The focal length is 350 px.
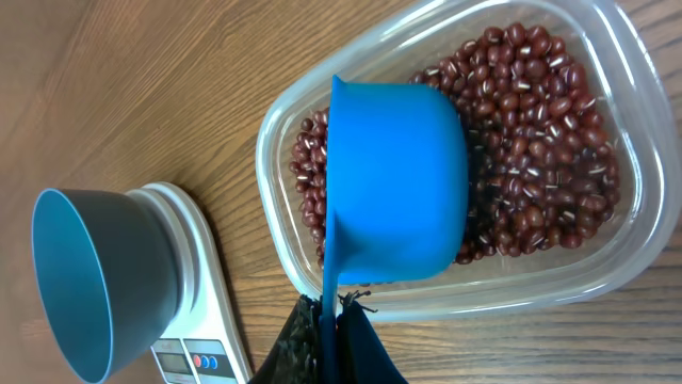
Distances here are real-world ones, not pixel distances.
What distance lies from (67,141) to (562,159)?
0.634 meters

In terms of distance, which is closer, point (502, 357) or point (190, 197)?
point (502, 357)

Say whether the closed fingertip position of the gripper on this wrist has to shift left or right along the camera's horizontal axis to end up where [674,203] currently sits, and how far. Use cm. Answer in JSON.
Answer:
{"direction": "right", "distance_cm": 9.1}

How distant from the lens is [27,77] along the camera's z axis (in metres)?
0.591

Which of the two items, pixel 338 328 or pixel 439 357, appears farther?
pixel 439 357

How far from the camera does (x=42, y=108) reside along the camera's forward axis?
1.866 feet

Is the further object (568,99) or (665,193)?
(568,99)

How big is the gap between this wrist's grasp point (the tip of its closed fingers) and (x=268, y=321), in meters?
0.231

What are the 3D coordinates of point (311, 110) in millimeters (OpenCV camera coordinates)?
(-13, -40, 171)

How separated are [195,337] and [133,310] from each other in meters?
0.096

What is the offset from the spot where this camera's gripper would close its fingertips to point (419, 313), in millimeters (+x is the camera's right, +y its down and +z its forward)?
(33, 15, 46)

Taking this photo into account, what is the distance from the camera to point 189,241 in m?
0.310

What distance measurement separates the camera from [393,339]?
0.232 m

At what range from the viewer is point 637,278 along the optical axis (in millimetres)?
156

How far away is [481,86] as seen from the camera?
14.5 cm

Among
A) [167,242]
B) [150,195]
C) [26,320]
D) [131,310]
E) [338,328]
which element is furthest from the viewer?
[26,320]

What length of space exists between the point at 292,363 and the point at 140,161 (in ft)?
1.348

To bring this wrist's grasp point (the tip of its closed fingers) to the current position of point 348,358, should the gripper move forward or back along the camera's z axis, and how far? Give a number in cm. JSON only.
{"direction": "back", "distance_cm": 3.2}

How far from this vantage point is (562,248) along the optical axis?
0.132 metres

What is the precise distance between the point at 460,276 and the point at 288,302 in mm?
170

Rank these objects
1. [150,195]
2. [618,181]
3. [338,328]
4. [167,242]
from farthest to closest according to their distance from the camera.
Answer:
[150,195] > [167,242] > [618,181] > [338,328]

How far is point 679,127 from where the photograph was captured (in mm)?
141

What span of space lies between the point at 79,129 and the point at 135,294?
36.2cm

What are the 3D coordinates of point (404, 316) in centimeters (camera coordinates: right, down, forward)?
(2.8, 5.3, 14.5)

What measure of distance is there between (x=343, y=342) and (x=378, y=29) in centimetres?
11.6

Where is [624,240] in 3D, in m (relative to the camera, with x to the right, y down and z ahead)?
(0.086, 0.015, 0.102)

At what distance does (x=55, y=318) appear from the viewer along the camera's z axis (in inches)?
13.09
